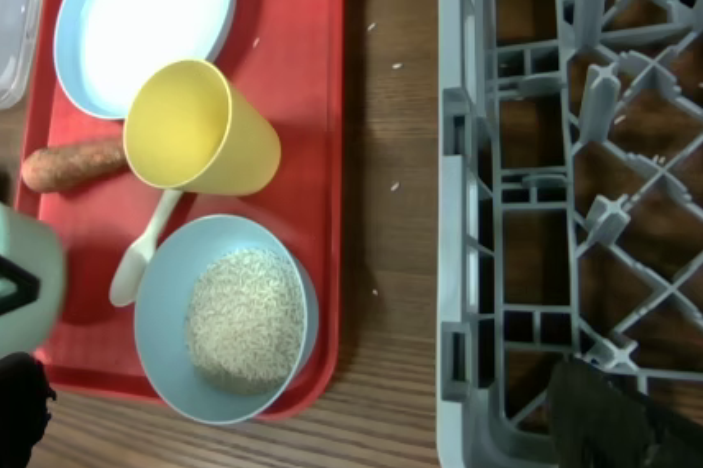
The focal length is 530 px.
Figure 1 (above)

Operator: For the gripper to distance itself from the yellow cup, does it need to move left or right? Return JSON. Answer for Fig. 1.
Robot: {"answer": "right"}
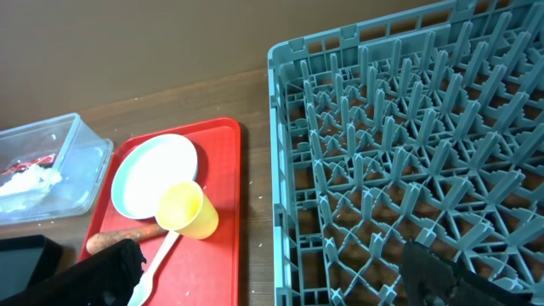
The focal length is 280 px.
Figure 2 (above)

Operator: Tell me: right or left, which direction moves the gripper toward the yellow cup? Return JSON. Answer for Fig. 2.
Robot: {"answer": "left"}
